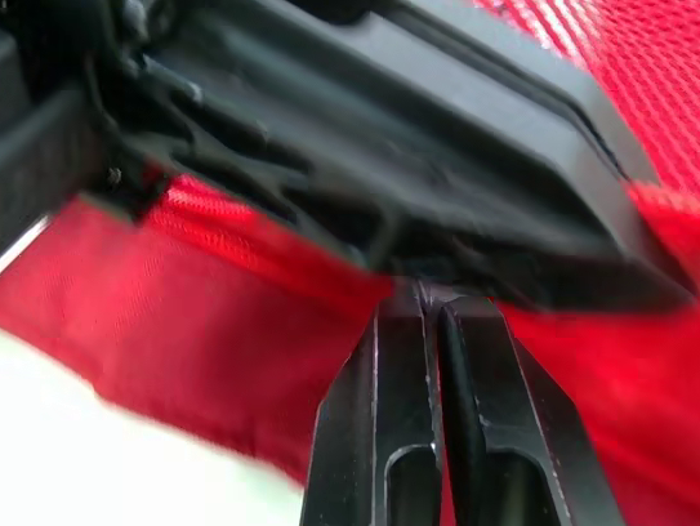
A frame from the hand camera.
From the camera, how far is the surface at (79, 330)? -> Around 131 mm.
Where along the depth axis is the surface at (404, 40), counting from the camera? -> Its depth is about 63 mm.
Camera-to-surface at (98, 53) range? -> Approximately 66 mm.
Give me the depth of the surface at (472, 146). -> Roughly 62 mm.
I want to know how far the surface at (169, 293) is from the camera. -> Around 129 mm.
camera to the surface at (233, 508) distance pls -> Approximately 112 mm.
